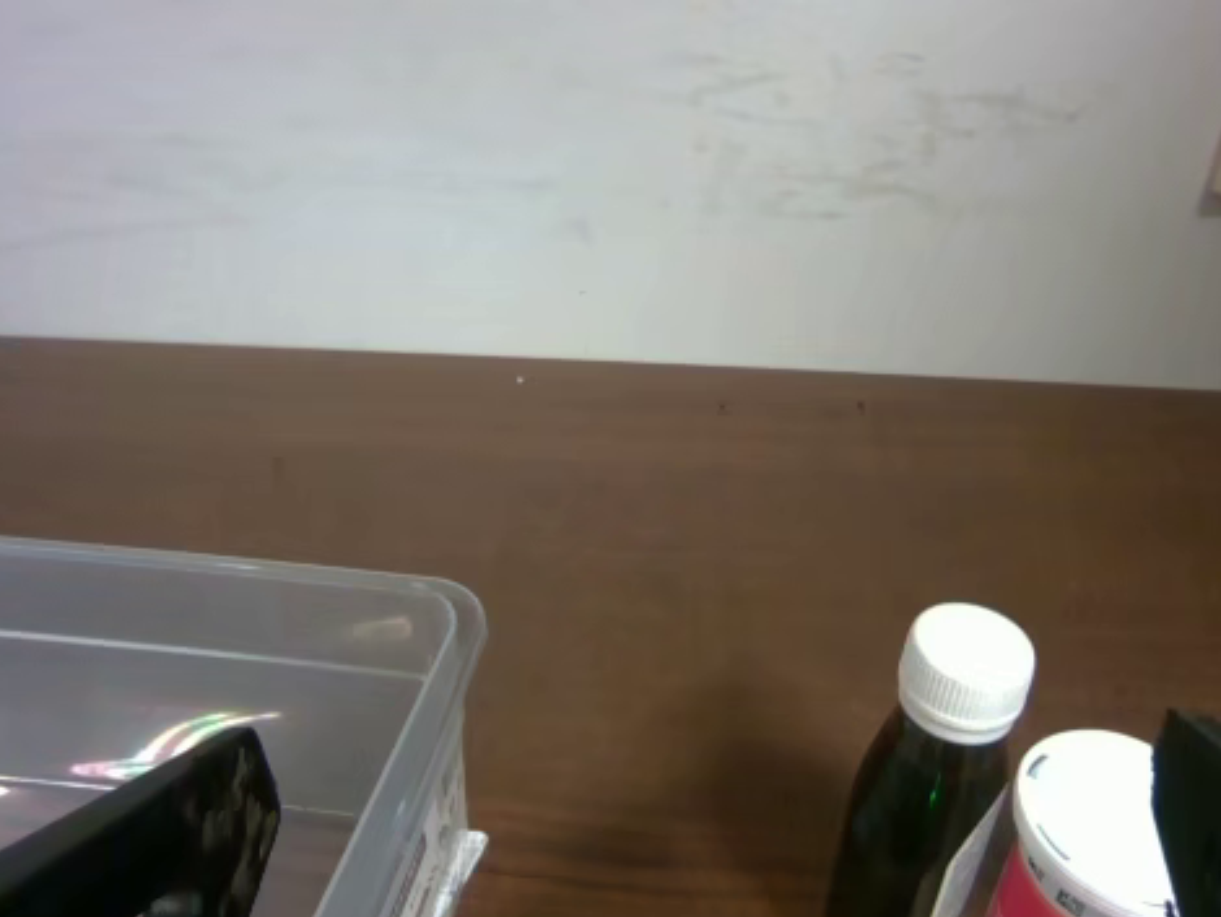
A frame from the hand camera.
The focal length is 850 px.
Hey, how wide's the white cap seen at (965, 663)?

2.9 cm

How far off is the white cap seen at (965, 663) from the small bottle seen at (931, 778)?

3.3 cm

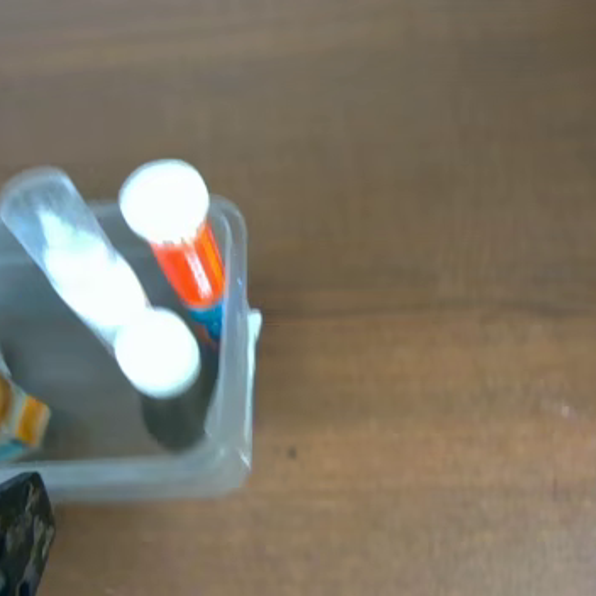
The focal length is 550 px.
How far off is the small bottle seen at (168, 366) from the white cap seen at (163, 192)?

6.9 cm

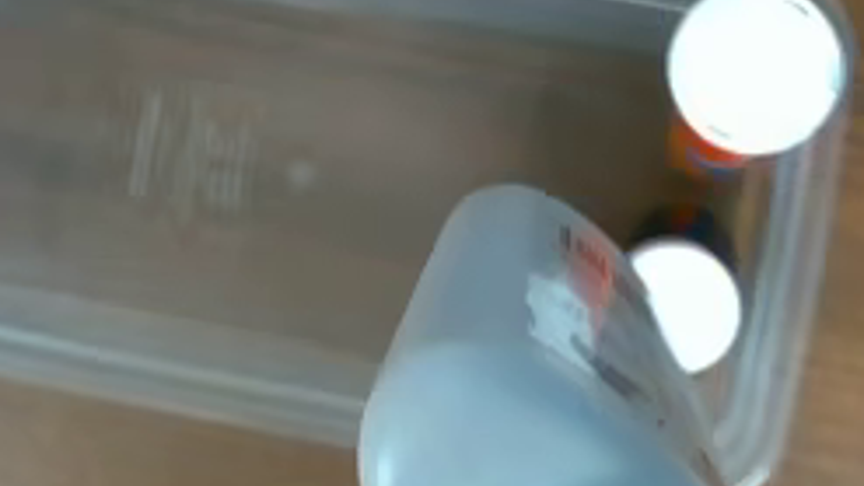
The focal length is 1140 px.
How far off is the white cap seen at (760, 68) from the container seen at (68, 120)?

26.6 cm

